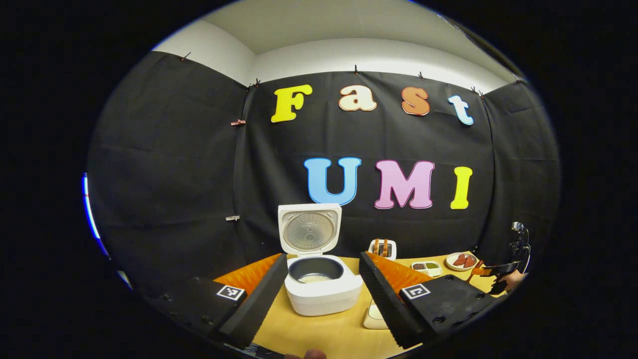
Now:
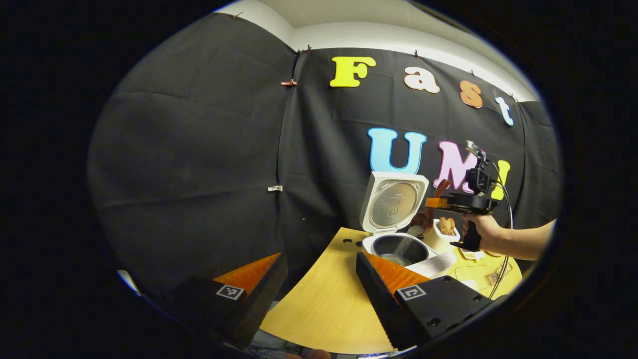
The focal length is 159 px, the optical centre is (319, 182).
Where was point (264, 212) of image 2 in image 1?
[225, 237]
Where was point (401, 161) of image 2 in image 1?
[337, 187]
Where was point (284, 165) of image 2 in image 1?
[239, 198]
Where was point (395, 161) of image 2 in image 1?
[331, 188]
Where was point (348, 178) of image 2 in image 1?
hidden
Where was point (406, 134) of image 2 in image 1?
[340, 161]
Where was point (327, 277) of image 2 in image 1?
hidden
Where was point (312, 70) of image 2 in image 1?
[258, 106]
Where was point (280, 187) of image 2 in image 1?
[237, 217]
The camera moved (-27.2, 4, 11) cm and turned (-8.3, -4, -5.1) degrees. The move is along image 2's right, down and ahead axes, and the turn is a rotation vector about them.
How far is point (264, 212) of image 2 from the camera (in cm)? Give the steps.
In image 1: (225, 237)
Lens distortion: too large to triangulate
Depth ≈ 83.6 cm
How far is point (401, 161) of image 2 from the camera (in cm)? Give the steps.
In image 1: (337, 187)
Lens distortion: too large to triangulate
Depth ≈ 76.7 cm
